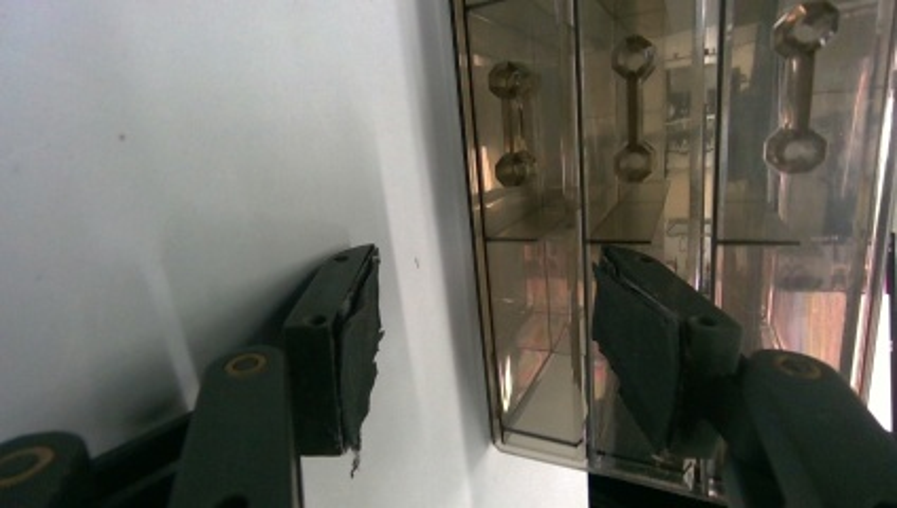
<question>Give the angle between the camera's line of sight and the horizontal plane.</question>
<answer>approx. 30 deg</answer>
